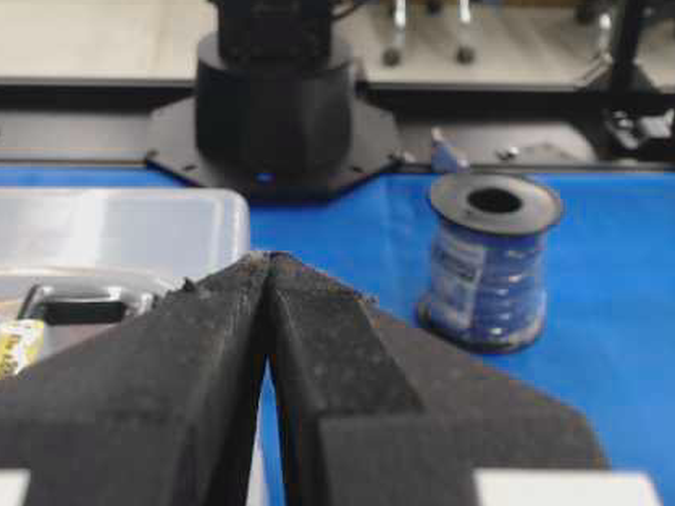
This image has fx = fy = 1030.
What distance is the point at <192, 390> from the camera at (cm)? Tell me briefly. The camera depth at the point at <192, 390> is 9.9 cm.
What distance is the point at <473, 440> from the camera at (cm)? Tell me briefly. The camera depth at the point at <473, 440> is 8.5 cm.
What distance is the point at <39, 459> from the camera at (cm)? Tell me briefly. The camera depth at the point at <39, 459> is 8.1 cm.
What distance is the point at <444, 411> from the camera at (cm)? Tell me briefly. The camera depth at the point at <444, 411> is 9.4 cm.
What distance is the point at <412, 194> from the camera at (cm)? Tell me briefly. The camera depth at the point at <412, 194> is 83.1 cm.
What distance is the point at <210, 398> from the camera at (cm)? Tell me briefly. The camera depth at the point at <210, 398> is 10.5 cm.
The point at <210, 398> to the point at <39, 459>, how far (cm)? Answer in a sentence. The straight-line distance between the point at <210, 398> and the point at <39, 459> is 2.6 cm.
